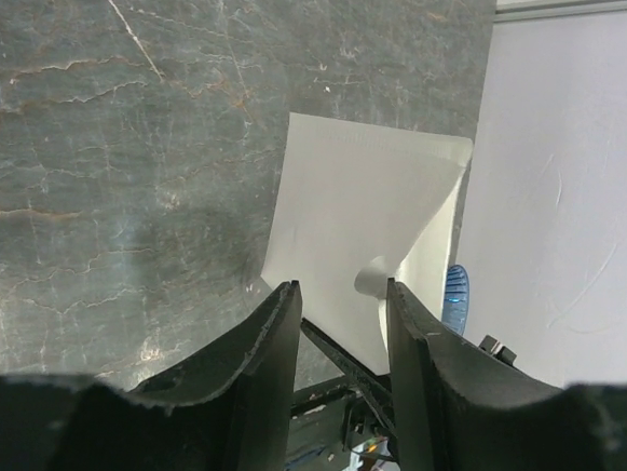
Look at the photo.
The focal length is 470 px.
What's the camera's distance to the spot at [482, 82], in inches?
About 36.0 inches.
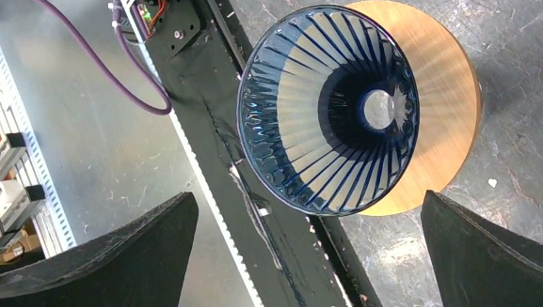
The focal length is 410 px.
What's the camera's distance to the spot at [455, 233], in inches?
About 4.4 inches.
